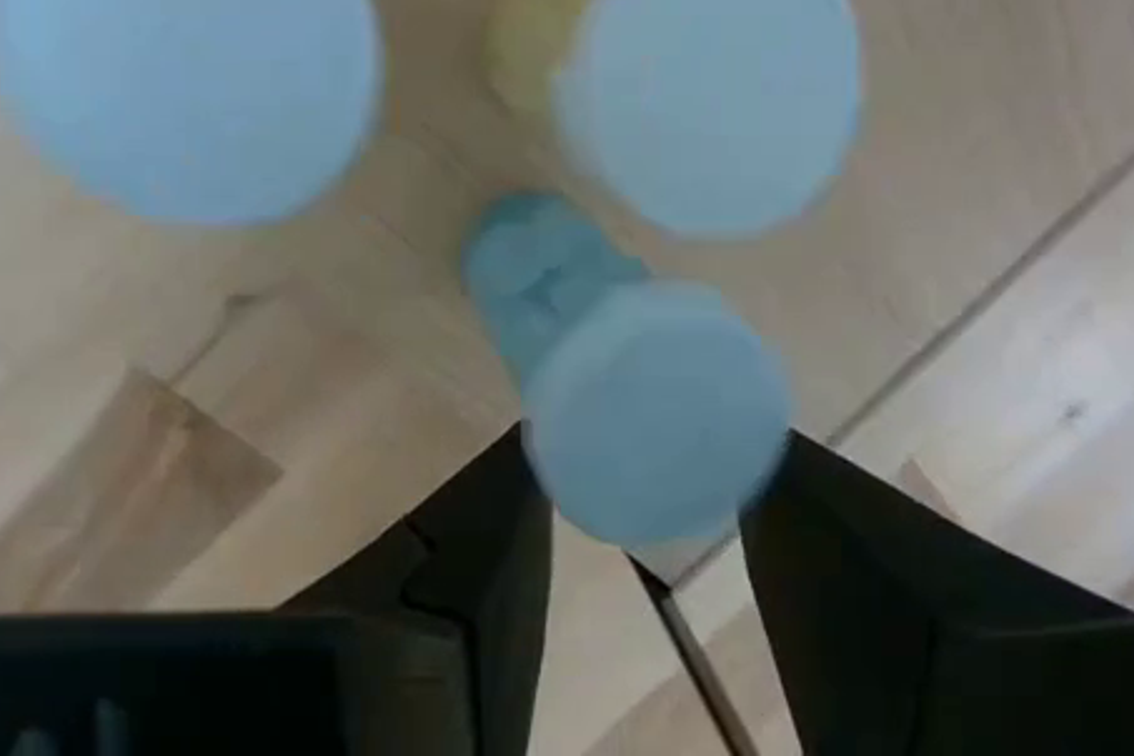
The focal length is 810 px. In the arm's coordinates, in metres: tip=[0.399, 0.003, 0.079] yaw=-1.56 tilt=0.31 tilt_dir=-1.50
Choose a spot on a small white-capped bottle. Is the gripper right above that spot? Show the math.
Small white-capped bottle: pixel (654, 406)
Going straight down, the gripper lands at: (504, 285)
Offset right in the image ≈ -0.009 m (measured in the arm's xy plane; from this camera angle, the point appears right of the landing spot)
Offset up in the image ≈ 0.018 m (measured in the arm's xy plane; from this camera angle, the point appears below the landing spot)
Image right, in the arm's axes = (cos(yaw), sin(yaw)) = (cos(-1.56), sin(-1.56)) = (0.011, -1.000)
Image up, in the arm's axes = (-sin(yaw), cos(yaw)) = (1.000, 0.011)
Move = offset right * image right + offset up * image up = -0.009 * (0.011, -1.000) + 0.018 * (1.000, 0.011) = (0.018, 0.009) m
New position = tip + move = (0.399, 0.003) + (0.018, 0.009) = (0.417, 0.012) m
Length of the move = sqrt(0.018^2 + 0.009^2) = 0.02012 m
Lined up (within 0.02 m)? 0.02012 >= 0.02, so no
